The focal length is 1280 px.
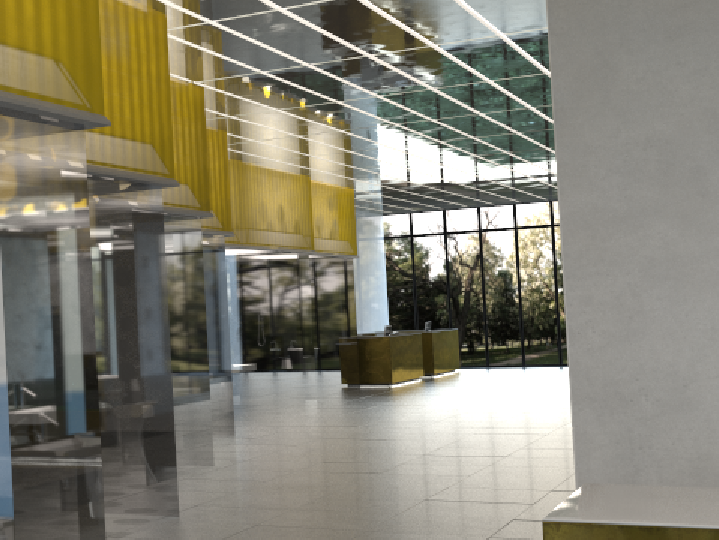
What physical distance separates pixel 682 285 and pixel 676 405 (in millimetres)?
863

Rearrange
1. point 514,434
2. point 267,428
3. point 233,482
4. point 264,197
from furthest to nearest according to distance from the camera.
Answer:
point 264,197, point 267,428, point 514,434, point 233,482

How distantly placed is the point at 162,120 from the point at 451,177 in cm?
2397

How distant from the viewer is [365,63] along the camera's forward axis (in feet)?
64.7

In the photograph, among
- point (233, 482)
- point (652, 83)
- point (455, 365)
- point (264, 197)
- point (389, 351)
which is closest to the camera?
point (652, 83)

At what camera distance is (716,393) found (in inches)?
406

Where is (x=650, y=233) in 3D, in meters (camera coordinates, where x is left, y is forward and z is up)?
(-1.98, 10.44, 0.26)

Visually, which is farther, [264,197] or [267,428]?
[264,197]

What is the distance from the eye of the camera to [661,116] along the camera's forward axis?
10439mm

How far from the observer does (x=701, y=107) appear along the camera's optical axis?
10.4m

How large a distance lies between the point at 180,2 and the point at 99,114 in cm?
509

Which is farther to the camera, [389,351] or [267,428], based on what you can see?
[389,351]

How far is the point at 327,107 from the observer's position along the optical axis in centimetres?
2354

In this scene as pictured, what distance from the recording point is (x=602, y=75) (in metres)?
10.6

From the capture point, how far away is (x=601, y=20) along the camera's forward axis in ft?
34.6

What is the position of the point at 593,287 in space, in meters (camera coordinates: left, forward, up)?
(-1.63, 10.55, -0.13)

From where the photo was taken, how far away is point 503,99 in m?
24.5

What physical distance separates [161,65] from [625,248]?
6456mm

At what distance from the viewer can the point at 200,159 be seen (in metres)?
20.0

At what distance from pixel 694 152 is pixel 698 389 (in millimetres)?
1688

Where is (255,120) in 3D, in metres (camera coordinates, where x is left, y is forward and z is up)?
(1.86, 24.37, 2.76)

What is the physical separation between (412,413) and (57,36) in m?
21.4
